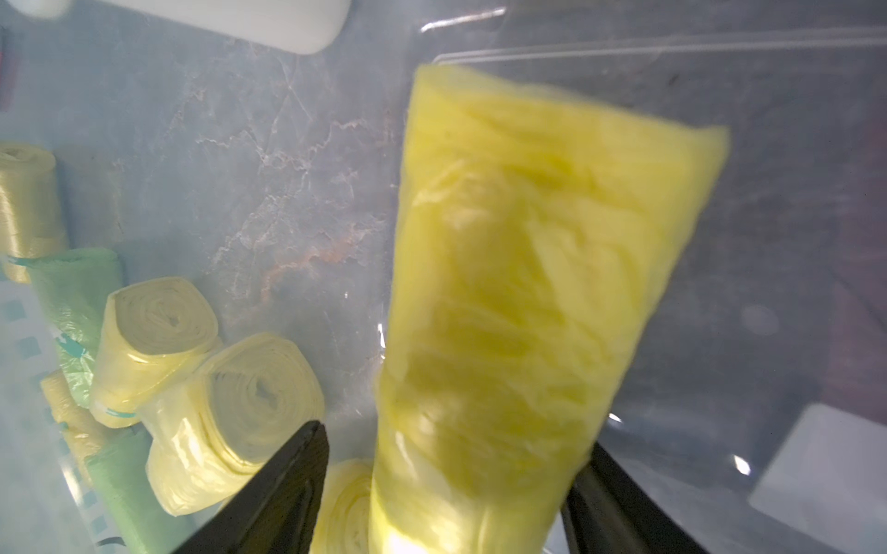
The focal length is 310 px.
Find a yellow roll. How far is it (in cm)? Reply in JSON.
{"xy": [161, 326], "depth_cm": 18.1}
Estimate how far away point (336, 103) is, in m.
0.118
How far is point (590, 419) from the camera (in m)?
0.070
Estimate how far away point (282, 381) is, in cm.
14.9
